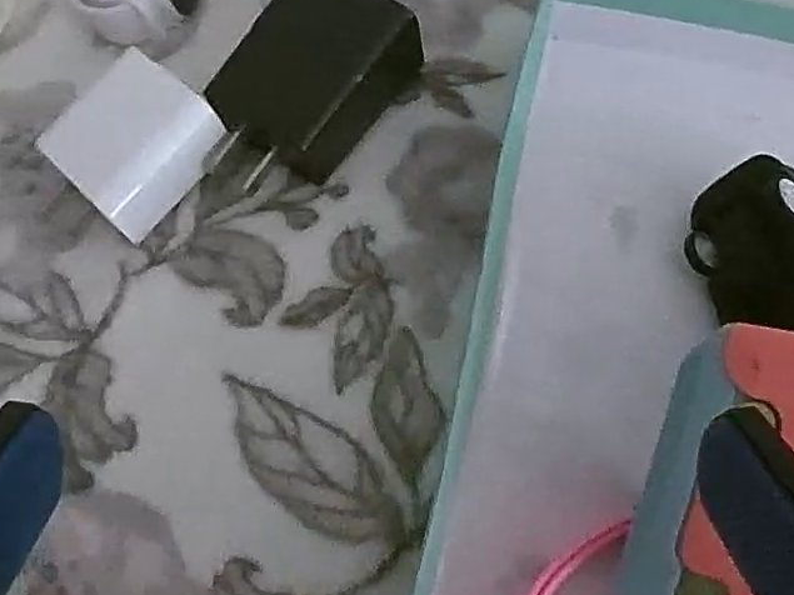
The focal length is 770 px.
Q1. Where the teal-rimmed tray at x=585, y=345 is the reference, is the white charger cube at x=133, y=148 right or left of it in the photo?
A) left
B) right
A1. A

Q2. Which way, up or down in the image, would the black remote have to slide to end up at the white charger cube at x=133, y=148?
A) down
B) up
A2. B

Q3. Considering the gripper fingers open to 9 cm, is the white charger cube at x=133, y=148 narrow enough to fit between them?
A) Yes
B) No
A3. A

